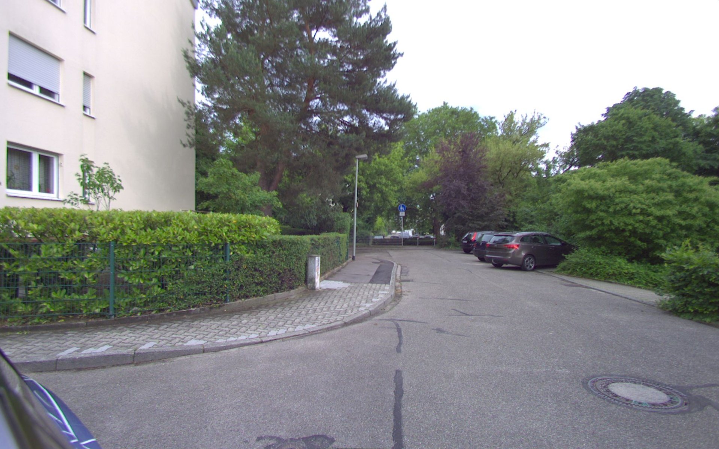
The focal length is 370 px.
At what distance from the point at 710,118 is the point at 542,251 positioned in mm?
28841

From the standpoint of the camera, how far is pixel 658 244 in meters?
12.7

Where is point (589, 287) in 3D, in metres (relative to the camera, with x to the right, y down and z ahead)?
(6.62, 1.77, 10.51)

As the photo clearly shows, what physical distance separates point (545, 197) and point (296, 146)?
16992 millimetres

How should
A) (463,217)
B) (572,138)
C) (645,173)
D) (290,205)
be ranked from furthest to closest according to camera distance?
(572,138), (463,217), (290,205), (645,173)

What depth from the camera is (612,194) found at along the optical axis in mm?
12604

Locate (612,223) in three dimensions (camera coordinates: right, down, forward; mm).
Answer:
(8828, -6, 12755)

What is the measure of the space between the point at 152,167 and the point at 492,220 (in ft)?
73.1

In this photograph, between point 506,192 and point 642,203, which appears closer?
point 642,203

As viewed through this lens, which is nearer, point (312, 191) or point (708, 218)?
point (708, 218)

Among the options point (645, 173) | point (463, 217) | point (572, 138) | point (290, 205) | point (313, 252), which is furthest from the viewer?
point (572, 138)

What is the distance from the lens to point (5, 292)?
5.51 m

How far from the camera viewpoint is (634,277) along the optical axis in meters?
12.4

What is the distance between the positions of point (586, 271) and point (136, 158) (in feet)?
56.4

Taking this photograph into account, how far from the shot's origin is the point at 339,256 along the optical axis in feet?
42.5

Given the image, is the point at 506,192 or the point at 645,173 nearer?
the point at 645,173

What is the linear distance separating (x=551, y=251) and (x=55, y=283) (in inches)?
608

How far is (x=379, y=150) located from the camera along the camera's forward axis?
1852cm

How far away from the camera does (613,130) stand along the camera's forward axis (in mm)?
27121

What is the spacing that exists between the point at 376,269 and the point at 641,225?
8854mm

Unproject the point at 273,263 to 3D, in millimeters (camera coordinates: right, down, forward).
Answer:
(-1528, 736, 7098)

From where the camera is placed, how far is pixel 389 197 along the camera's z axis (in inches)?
1063

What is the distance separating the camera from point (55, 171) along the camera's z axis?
1114cm
